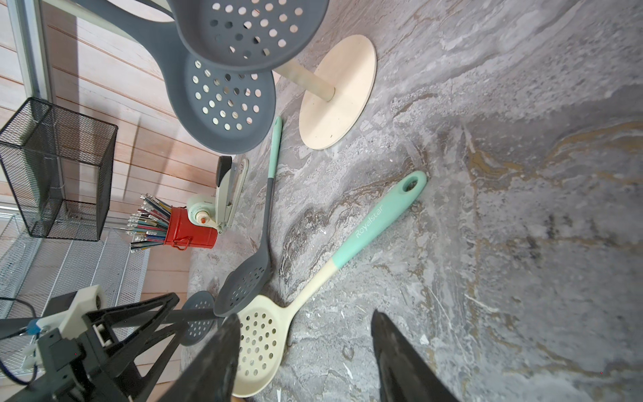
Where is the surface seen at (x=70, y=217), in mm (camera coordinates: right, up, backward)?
(-691, -54, -652)

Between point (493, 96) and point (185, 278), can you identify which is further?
point (185, 278)

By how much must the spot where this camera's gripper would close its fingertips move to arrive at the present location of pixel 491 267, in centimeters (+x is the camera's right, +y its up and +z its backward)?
(10.8, 1.2, -3.8)

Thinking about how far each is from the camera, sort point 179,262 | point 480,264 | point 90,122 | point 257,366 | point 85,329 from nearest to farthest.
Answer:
point 480,264 → point 85,329 → point 257,366 → point 90,122 → point 179,262

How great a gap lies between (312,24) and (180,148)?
1.923ft

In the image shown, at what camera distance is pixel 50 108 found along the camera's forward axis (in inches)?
17.18

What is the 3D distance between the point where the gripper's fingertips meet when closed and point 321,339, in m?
0.163

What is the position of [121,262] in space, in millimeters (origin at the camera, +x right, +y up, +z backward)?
(-585, -188, -703)

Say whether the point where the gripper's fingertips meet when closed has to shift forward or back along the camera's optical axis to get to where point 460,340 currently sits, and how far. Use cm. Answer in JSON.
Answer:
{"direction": "forward", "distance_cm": 4.3}

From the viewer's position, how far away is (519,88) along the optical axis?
138 mm

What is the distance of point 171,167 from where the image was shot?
65.7 cm

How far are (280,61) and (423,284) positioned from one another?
0.173 m

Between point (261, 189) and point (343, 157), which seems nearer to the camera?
point (343, 157)

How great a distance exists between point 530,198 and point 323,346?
206 millimetres

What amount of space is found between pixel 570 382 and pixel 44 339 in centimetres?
36.4

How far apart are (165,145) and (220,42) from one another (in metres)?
0.544

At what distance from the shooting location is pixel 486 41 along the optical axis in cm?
15.9

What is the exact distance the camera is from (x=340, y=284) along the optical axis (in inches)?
8.94

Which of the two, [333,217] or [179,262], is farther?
[179,262]

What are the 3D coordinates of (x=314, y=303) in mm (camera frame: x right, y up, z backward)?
(7, -110, -252)

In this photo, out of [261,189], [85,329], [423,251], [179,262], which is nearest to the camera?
[423,251]

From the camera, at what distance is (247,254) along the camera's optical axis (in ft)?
1.403

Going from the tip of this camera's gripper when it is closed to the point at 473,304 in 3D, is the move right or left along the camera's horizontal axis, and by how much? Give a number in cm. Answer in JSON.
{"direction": "right", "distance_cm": 10.0}

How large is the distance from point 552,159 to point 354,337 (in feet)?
0.598

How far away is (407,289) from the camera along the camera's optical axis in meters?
0.171

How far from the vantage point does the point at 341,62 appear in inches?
11.41

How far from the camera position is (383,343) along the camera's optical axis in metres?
0.081
